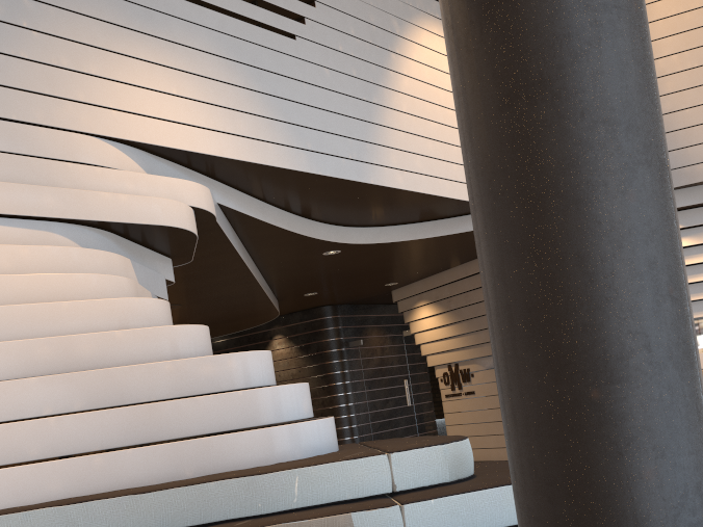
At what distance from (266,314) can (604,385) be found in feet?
38.3

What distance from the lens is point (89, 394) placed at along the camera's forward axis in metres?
3.87

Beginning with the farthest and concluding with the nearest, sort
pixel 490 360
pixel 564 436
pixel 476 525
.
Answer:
pixel 490 360
pixel 476 525
pixel 564 436

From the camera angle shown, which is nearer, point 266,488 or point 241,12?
point 266,488

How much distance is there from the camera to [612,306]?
1.63 m

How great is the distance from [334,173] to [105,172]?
7.72 ft

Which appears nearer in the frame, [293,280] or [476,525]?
[476,525]

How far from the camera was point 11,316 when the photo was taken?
4.08 metres

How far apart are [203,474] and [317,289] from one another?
29.4 feet

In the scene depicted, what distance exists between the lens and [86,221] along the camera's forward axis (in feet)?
16.9

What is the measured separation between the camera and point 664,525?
158 centimetres

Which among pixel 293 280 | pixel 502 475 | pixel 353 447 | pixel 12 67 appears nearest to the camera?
pixel 502 475

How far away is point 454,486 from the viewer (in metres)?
3.62

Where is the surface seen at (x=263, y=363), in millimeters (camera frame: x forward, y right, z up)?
(4291, -413, -468)

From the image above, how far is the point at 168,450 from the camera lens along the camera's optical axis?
375 centimetres

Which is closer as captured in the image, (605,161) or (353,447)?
(605,161)

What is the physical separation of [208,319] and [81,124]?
24.5ft

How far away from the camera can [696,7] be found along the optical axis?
9.34 metres

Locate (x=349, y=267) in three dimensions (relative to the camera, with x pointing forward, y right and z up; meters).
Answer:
(11.13, -0.02, -0.06)

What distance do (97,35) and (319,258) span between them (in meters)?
4.80

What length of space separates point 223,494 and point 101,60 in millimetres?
3126

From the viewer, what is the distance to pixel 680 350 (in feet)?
5.45

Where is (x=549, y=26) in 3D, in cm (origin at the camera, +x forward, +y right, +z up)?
(171, 34, 41)
